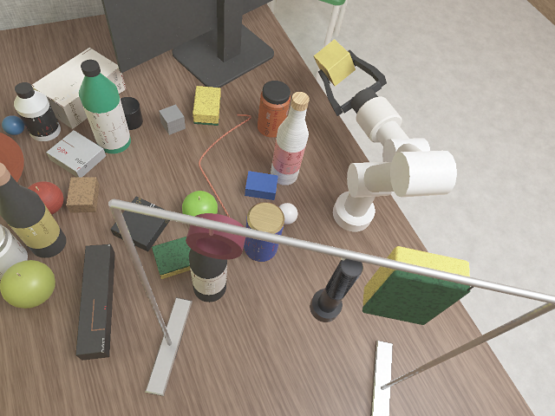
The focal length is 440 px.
[INFO] the bottle seen at (x=25, y=212) depth from viewpoint (inches): 27
[INFO] depth at the cube seen at (x=335, y=62) (inches): 37
[INFO] the surface at (x=475, y=371) vs the surface at (x=538, y=297) farther: surface at (x=475, y=371)
[INFO] the block seen at (x=261, y=185) depth from viewpoint (inches): 36
